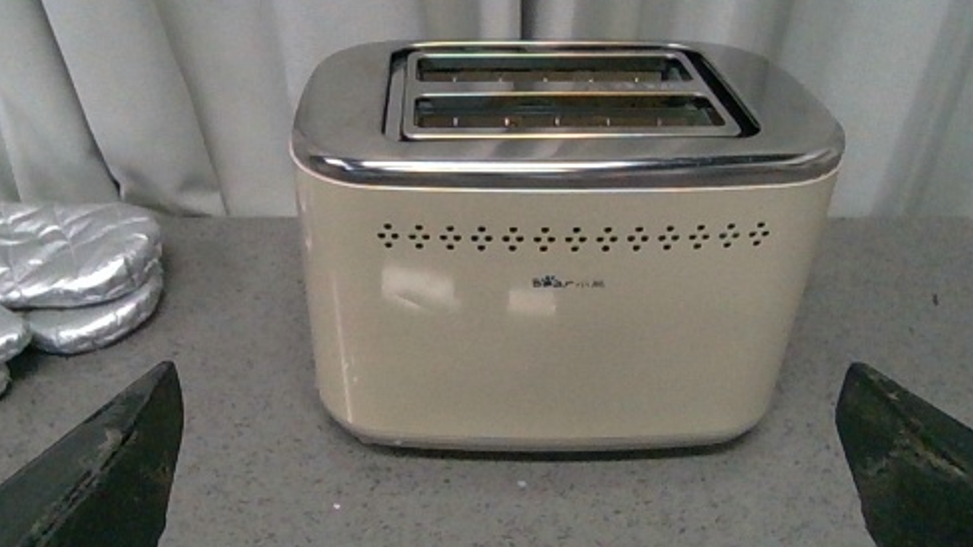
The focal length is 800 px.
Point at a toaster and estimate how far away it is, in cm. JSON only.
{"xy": [564, 246], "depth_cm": 33.7}
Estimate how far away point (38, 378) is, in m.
0.474
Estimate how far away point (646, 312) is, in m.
0.359
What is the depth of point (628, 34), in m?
0.589
